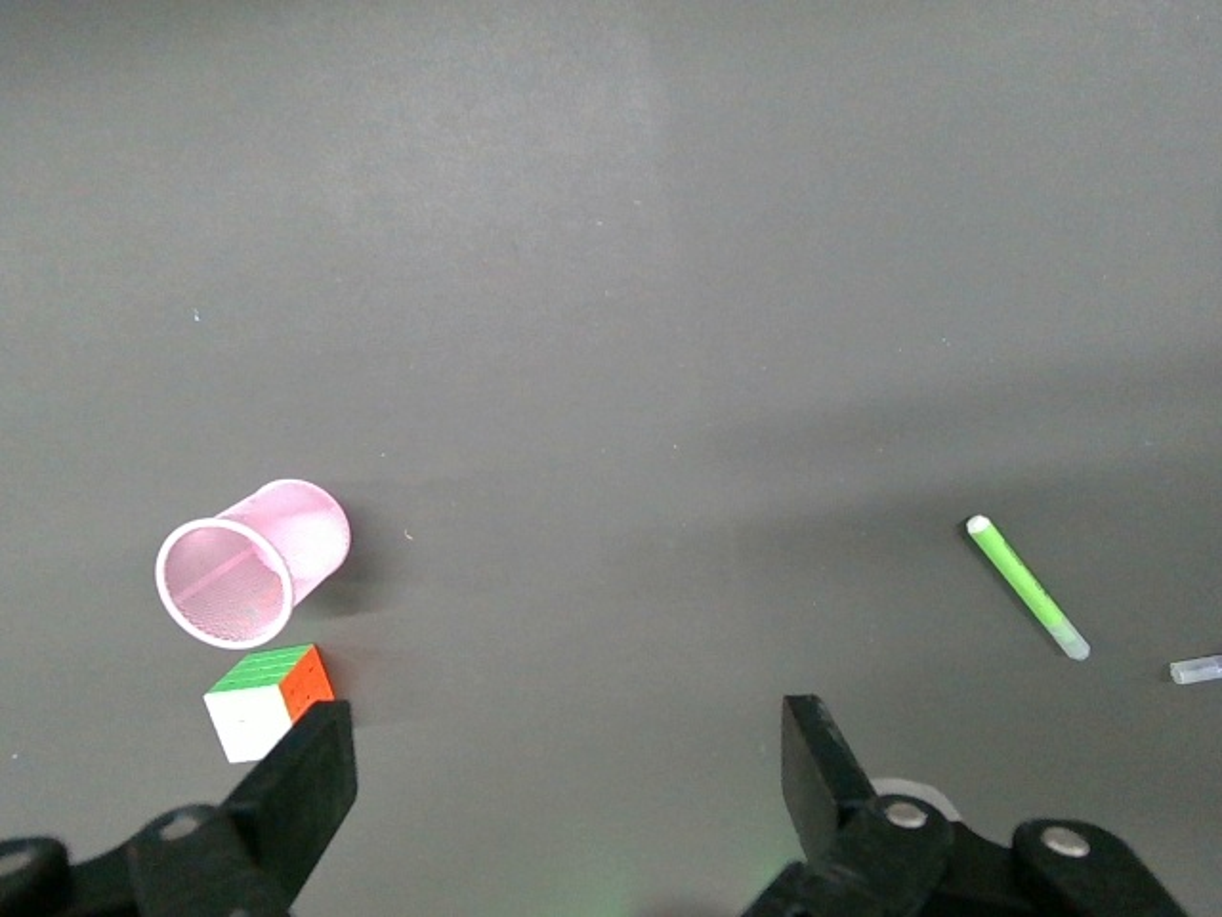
1. What's the distance to the marker at (982, 530) from the camera position?
approximately 19.7 inches
2. width check, the pink cup vs 8 inches: is it wider
(Y/N)
N
3. Estimate, in the real 3D scene, the distance from the marker at (982, 530) to the pink cup at (235, 572).
approximately 20.5 inches
4. Can you tell how far the pink cup is from the camera?
approximately 20.6 inches
